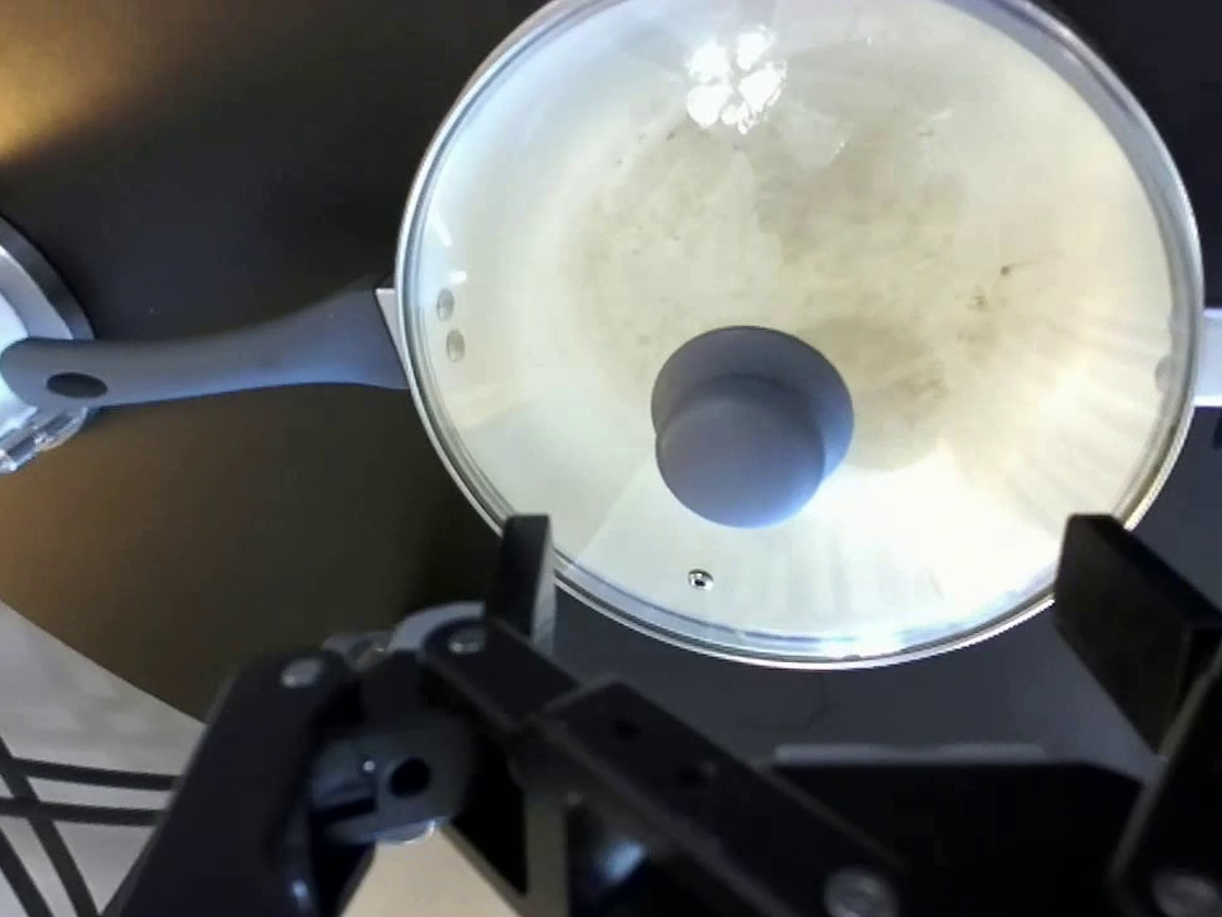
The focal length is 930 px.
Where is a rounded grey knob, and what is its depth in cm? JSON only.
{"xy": [749, 426], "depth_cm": 27.6}
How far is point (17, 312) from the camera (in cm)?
47.9
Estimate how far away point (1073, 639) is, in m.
0.16
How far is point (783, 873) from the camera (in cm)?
7.2
